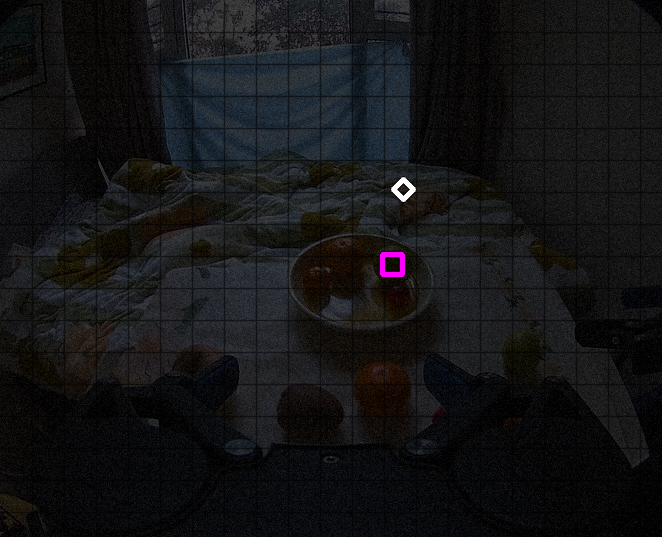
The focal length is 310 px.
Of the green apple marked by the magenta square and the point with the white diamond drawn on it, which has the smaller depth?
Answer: the green apple marked by the magenta square
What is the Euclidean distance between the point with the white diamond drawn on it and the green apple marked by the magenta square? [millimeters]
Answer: 686 mm
